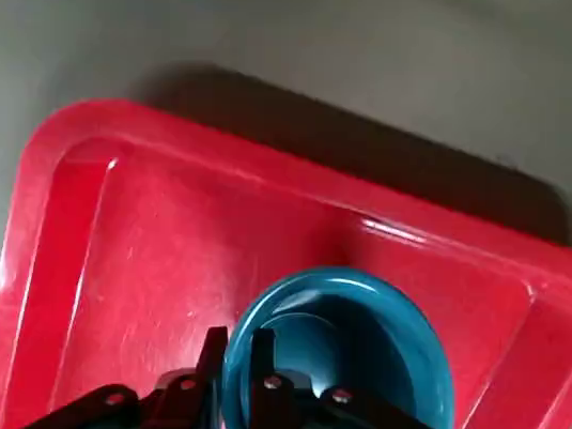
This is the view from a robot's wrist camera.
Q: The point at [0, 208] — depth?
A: approx. 0.184 m
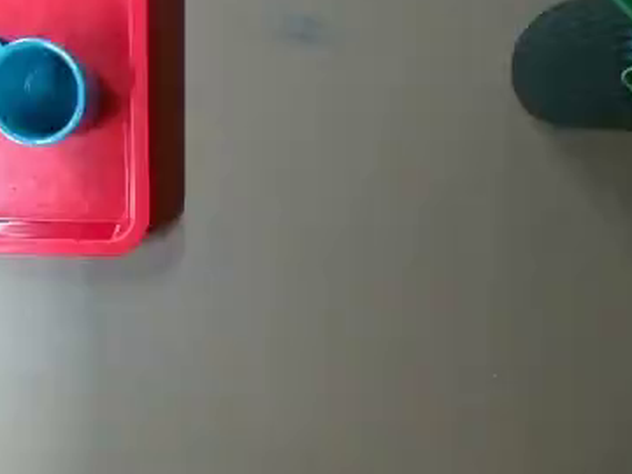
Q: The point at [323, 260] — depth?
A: approx. 0.570 m
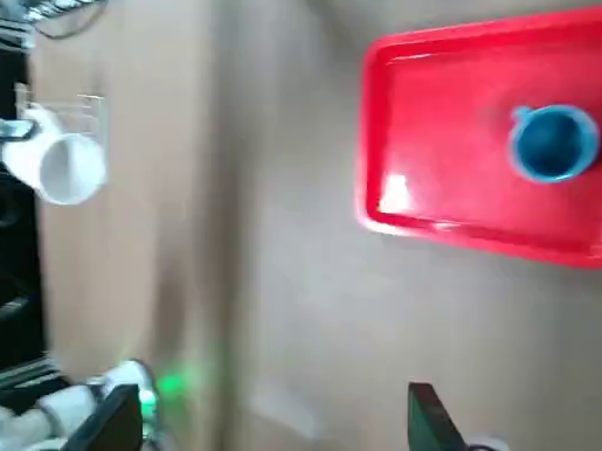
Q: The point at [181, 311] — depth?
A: approx. 1.049 m
